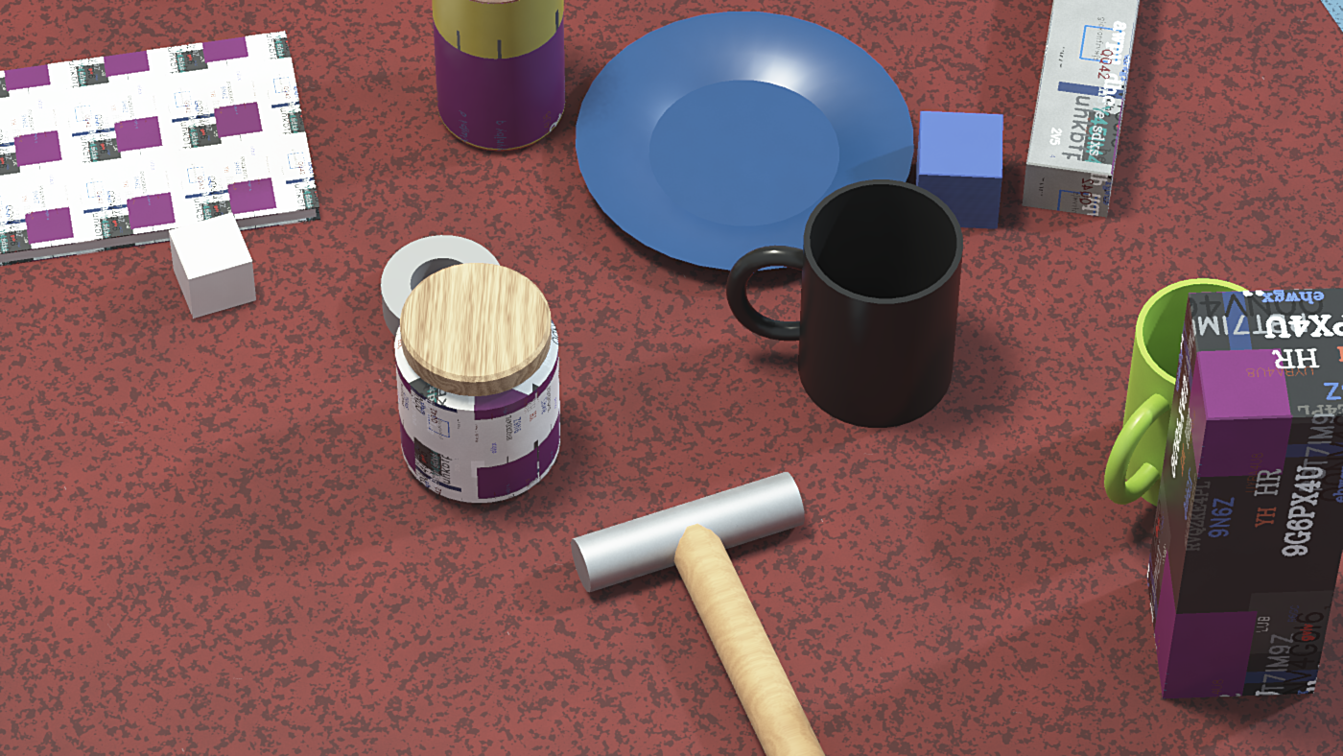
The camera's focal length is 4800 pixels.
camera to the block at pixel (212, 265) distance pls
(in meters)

2.37

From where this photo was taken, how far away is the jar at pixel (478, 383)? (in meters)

2.25

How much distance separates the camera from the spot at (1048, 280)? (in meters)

2.41

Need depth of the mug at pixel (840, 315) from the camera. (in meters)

2.29

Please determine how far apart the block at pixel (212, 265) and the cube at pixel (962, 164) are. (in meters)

0.38

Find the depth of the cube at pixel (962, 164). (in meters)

2.40

